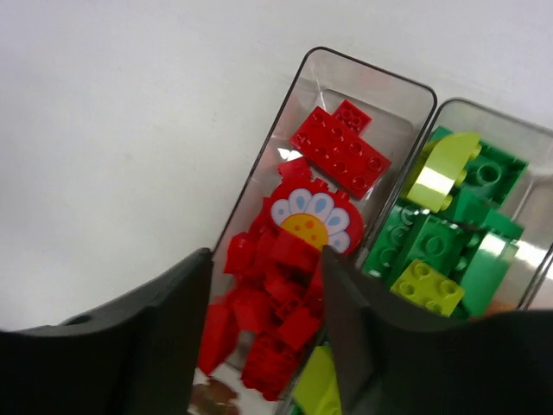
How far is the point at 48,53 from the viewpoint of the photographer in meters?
0.311

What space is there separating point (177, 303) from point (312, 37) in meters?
0.229

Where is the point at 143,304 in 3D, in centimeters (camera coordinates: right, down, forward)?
(-3.4, 2.4, 8.5)

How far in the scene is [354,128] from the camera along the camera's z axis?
23.5cm

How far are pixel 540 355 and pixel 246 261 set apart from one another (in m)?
0.199

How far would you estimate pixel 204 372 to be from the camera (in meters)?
0.230

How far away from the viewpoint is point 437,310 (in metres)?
0.182

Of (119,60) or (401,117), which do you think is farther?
(119,60)

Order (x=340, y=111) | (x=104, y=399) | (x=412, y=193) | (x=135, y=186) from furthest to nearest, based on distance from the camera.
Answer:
(x=135, y=186) → (x=340, y=111) → (x=412, y=193) → (x=104, y=399)

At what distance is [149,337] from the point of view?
7.9cm

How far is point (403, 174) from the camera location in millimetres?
187

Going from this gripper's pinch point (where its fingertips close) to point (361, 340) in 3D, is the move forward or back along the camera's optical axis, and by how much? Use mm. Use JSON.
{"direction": "back", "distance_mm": 68}

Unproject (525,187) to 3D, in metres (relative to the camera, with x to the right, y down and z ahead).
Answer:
(0.162, -0.015, 0.221)

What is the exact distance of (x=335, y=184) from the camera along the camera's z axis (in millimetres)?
238

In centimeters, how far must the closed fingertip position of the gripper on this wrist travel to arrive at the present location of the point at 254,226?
8.7

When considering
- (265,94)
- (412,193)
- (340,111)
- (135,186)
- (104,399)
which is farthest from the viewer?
(135,186)

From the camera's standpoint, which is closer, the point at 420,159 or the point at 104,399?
the point at 104,399

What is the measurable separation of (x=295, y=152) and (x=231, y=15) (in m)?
0.125

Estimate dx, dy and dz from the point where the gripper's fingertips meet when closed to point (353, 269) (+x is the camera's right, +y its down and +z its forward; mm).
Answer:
(30, 0, -37)

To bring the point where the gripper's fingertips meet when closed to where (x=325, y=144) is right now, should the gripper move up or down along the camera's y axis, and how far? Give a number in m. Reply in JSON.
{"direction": "up", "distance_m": 0.063}

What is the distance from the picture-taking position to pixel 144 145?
0.286m

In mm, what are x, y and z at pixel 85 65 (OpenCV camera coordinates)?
(-172, -129, 301)

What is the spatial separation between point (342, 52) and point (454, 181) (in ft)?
0.425

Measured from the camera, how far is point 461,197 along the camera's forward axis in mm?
199

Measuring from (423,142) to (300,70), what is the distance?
0.118 m

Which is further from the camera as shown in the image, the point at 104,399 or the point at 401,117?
the point at 401,117

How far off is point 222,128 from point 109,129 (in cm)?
10.5
